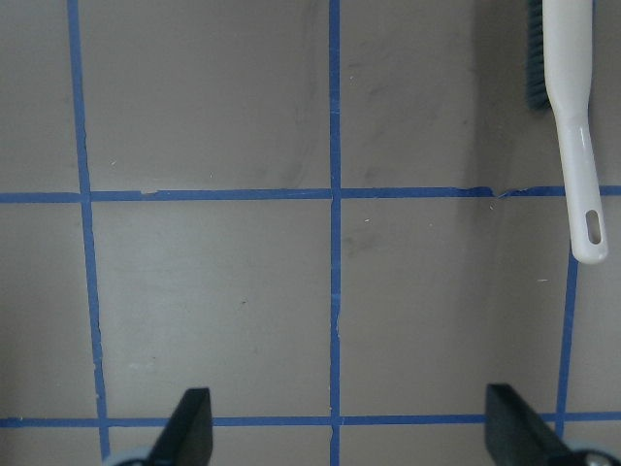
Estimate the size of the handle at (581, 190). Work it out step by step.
Actual size ≈ 12.4 cm
Edge pixels: (571, 116), (592, 263)
Size in pixels = √((592 - 571)² + (263 - 116)²) = 148 px
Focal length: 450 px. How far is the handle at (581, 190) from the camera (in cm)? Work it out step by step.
Depth = focal length × actual size / size in pixels = 450 × 12.4 / 148 = 37.7 cm
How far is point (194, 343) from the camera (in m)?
0.464
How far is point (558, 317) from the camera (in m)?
0.460
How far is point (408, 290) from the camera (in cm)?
45.6
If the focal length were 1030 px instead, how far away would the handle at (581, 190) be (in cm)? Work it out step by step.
Depth = focal length × actual size / size in pixels = 1030 × 12.4 / 148 = 86.3 cm
